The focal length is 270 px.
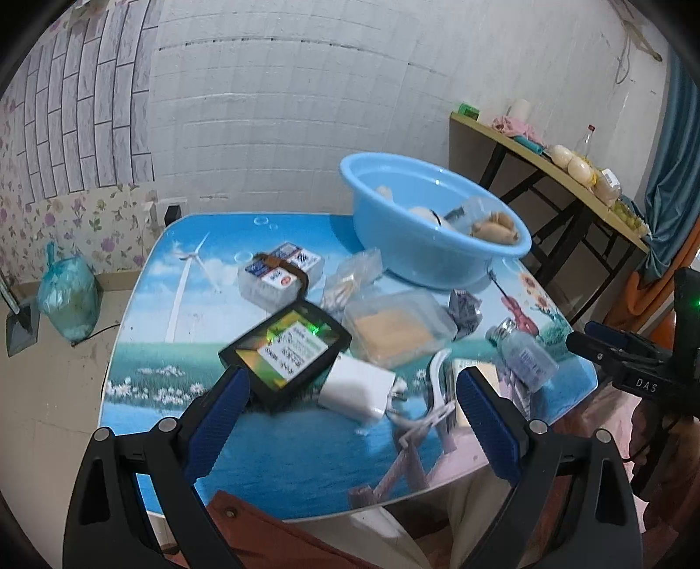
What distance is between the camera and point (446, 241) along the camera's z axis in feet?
0.73

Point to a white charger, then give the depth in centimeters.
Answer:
[359, 388], 17.3 centimeters

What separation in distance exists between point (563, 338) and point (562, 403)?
0.414 ft

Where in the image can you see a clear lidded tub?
(398, 328)

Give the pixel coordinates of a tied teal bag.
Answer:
(68, 297)

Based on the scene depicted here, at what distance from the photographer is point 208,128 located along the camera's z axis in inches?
21.44

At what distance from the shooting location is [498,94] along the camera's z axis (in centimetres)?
62.8

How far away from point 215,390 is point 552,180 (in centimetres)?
99.0

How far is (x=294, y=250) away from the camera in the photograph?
0.870 ft

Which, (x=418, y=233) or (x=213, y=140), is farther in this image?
(x=213, y=140)

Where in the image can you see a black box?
(285, 350)

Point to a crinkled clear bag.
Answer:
[355,275]

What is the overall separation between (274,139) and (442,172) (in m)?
0.49

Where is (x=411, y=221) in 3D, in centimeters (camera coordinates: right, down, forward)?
(5.1, -6.0, 21.9)

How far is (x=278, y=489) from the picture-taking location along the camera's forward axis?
0.13m

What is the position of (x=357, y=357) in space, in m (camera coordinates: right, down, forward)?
(0.004, 0.052, 0.211)

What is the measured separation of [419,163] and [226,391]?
0.42m

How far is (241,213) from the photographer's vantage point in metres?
0.35

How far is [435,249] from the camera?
247 mm

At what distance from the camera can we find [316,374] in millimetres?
184

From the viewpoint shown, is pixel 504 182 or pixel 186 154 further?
pixel 504 182

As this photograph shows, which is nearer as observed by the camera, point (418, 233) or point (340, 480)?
point (340, 480)
